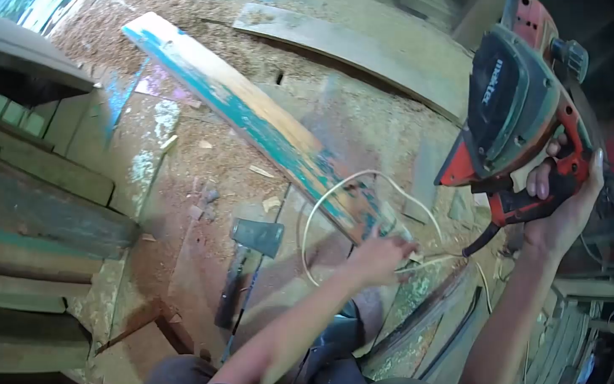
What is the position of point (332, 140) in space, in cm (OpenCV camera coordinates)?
(6.3, -12.6, 62.2)

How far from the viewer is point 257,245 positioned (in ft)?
1.836

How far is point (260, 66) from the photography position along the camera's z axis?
2.051ft

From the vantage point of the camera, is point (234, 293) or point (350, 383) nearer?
point (350, 383)

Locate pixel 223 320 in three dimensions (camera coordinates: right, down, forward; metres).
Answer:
(-0.186, 0.297, 0.524)

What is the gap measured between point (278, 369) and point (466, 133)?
344 millimetres

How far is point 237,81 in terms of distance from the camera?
0.535 meters

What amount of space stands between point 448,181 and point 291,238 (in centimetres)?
38.0

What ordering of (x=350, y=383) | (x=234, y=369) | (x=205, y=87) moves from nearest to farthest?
(x=234, y=369), (x=350, y=383), (x=205, y=87)

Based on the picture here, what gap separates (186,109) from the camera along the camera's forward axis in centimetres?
58.0

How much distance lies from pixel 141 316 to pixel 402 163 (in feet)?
2.534

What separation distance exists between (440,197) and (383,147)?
201mm

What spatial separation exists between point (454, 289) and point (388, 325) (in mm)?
193

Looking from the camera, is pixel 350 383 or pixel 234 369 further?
pixel 350 383

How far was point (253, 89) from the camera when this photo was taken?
21.23 inches

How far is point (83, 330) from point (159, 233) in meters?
0.414

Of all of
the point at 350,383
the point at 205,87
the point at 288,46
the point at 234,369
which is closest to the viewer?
the point at 234,369

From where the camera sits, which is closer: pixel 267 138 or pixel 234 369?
pixel 234 369

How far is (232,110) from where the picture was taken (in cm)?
53.4

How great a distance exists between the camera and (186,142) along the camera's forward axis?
1.872 ft

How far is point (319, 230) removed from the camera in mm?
591

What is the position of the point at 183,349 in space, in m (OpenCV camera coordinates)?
(-0.295, 0.389, 0.499)

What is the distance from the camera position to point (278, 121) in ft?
1.780
